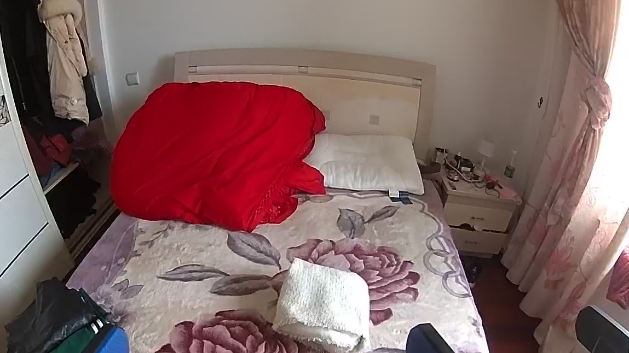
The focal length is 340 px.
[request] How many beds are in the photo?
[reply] There is one bed.
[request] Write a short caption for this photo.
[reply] A bedroom with a bunched-up red quilt and a folded white fuzzy item on a floral bedspread.
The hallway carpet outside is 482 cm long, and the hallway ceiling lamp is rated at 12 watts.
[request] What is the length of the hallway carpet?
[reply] 482 cm
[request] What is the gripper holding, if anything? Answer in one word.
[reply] Nothing
[request] How far off is the open wardrobe at (44,75) from the nightstand at (479,205) in m? Just the number.
[reply] 2.53
